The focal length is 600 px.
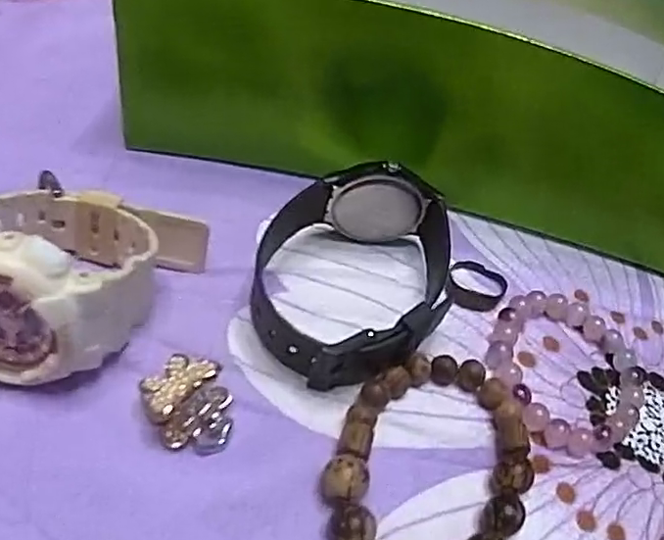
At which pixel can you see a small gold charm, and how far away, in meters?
[194, 409], 0.138 meters

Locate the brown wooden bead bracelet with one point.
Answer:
(427,480)

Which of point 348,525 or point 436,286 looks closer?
point 348,525

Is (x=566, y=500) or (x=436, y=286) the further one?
(x=436, y=286)

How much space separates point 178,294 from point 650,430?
6.01 inches

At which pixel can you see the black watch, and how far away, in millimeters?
[354, 270], 192 millimeters

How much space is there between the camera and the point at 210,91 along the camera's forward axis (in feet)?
0.655

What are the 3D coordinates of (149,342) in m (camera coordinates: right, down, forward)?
(-0.050, 0.019, 0.160)

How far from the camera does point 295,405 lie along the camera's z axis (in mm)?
154

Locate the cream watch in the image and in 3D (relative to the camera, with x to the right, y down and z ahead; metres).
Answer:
(30,289), at (-0.068, 0.002, 0.125)

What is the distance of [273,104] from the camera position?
0.201 m

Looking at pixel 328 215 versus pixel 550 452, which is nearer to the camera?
pixel 550 452

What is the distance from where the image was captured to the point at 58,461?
0.432 feet

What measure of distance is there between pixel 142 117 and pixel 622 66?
31.0cm

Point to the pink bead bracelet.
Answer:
[564, 377]

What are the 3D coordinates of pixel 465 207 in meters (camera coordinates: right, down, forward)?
(0.049, -0.024, 0.220)

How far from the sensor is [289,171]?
22.1 cm

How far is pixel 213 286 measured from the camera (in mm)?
178

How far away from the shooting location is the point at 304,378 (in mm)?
161

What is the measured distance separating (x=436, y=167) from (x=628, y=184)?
2.75 inches

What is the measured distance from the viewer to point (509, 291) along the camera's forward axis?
0.651ft

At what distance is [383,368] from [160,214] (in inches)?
3.07
